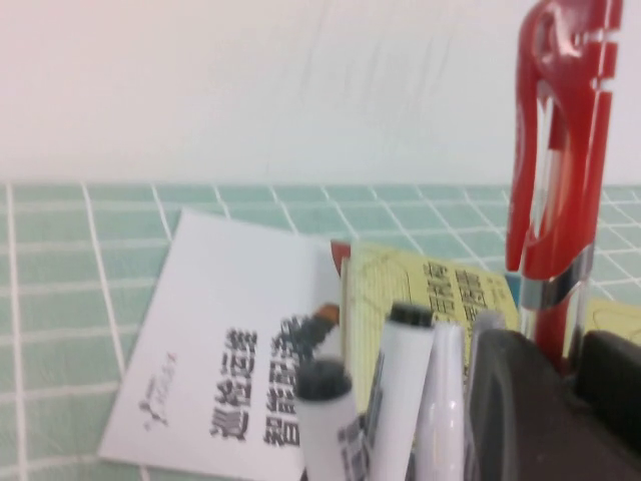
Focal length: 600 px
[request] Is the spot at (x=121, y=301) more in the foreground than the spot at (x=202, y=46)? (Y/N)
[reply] Y
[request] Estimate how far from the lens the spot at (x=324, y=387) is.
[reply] Its depth is about 5.9 inches.
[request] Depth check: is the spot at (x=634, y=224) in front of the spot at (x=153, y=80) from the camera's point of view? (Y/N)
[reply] N
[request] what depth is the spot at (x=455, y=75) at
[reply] Around 19.3 inches.
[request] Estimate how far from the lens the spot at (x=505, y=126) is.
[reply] It's about 21.5 inches away.
